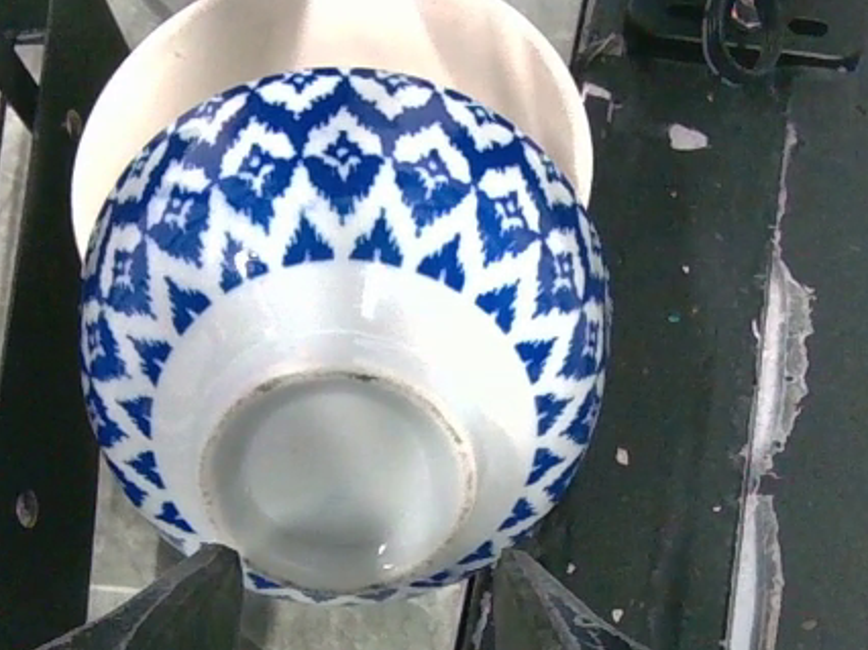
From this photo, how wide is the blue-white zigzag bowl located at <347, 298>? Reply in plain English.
I'd estimate 10 centimeters.
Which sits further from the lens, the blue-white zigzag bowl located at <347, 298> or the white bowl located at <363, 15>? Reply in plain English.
The white bowl, by depth.
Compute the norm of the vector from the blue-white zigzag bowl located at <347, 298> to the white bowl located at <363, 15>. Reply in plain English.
Close to 11 centimeters.
